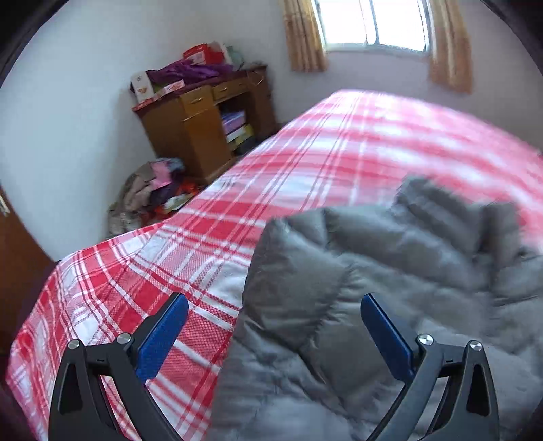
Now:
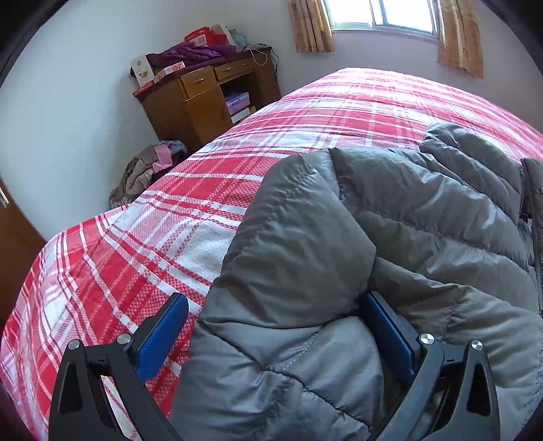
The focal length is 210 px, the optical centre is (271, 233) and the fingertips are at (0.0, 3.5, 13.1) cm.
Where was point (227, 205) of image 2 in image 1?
[243, 247]
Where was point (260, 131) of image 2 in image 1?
[262, 174]
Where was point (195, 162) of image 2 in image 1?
[208, 202]
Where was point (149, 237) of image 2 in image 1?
[178, 271]
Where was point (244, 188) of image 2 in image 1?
[256, 233]
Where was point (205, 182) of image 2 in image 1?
[221, 224]
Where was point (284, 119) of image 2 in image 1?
[283, 163]
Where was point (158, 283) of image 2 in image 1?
[194, 308]
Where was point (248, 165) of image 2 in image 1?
[257, 211]
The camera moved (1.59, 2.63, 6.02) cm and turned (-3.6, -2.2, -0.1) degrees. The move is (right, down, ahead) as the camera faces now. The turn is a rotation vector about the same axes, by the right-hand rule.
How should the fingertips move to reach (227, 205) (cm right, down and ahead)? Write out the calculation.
Same point in image 1: (243, 247)
Lens distortion: small
Corrected for the turn = (243, 247) rotated by (3.6, 2.2, 0.1) degrees = (251, 234)
Shift in y = 234 − 205 = 29 px
Pixels from centre = 234 − 233 = 1 px
Depth = (focal length × move down − pixels from centre × move ahead) / shift = (210 × 2.63 − 1 × 6.02) / 29 = (552.3 − 6.02) / 29 = 546.28 / 29 = 18.8 cm
Right of the camera = (x − centre x) × depth / focal length = (227 − 271) × 18.8 / 210 = -3.9 cm
Down from the camera = (y − centre y) × depth / focal length = (205 − 233) × 18.8 / 210 = -2.5 cm
Offset = (right, down, depth) − fingertips = (-3.9, -2.5, 18.8) − (0.0, 3.5, 13.1) = (-3.9, -6.0, 5.7) cm
Between the fingers? no
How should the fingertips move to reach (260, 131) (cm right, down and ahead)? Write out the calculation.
Same point in image 1: (262, 174)
Lens distortion: too large to triangulate
Estimated depth ≈ 27.9 cm
Right of the camera ≈ -1.6 cm
Down from the camera ≈ -14.9 cm
Offset = (right, down, depth) − fingertips = (-1.6, -14.9, 27.9) − (0.0, 3.5, 13.1) = (-1.6, -18.4, 14.8) cm
Between the fingers? no
